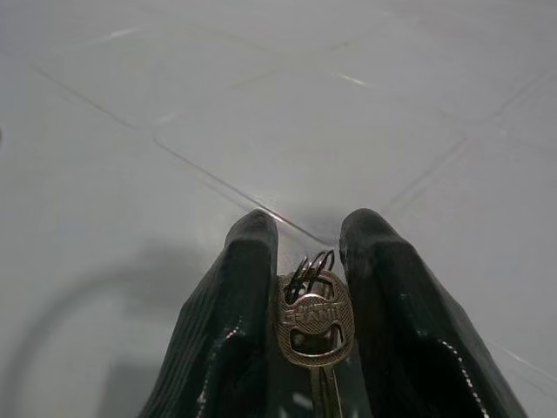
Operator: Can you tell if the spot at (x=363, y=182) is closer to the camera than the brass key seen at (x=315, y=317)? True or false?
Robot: False
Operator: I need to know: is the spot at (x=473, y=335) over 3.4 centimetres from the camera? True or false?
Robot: True
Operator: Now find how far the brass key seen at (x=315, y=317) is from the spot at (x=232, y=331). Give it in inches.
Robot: Looks like 1.3 inches.
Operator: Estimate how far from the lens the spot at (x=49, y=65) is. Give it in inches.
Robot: The spot at (x=49, y=65) sits about 7.8 inches away.
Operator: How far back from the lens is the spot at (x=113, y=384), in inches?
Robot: Approximately 3.3 inches.
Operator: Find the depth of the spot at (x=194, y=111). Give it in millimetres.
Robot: Estimated at 171 millimetres.
